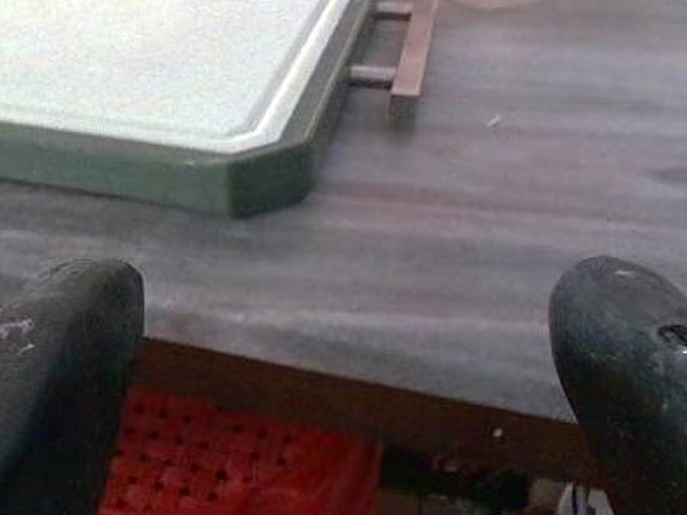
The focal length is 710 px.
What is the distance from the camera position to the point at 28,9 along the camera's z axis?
0.31 m

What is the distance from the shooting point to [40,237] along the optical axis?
0.22m

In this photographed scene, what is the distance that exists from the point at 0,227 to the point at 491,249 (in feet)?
0.51

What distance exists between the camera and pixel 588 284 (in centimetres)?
9.7

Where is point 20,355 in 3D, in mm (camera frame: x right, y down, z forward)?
(-32, 10, 68)

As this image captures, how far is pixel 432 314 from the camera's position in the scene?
201 millimetres

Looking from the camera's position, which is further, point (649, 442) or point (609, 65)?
point (609, 65)

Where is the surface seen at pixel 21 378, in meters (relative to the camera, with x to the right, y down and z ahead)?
(-0.030, 0.011, 0.065)

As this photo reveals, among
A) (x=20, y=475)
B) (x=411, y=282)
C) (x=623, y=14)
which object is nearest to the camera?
(x=20, y=475)

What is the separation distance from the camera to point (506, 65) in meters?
0.34

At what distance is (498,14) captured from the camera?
1.299ft

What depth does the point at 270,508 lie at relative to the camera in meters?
0.43

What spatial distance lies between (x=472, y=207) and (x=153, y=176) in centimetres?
10.6

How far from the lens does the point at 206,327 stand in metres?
0.20

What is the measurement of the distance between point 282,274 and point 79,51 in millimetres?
141

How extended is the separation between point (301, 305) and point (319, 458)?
293 mm

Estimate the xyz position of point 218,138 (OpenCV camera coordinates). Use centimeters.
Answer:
(-4.1, -3.9, 22.8)

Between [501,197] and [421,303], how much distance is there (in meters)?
0.07

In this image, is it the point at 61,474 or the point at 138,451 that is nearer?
the point at 61,474

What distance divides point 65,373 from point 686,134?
0.29 m

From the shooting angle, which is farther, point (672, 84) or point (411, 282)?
point (672, 84)

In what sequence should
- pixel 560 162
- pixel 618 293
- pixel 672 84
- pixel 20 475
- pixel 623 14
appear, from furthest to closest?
pixel 623 14, pixel 672 84, pixel 560 162, pixel 618 293, pixel 20 475

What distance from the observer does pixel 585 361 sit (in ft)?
0.30
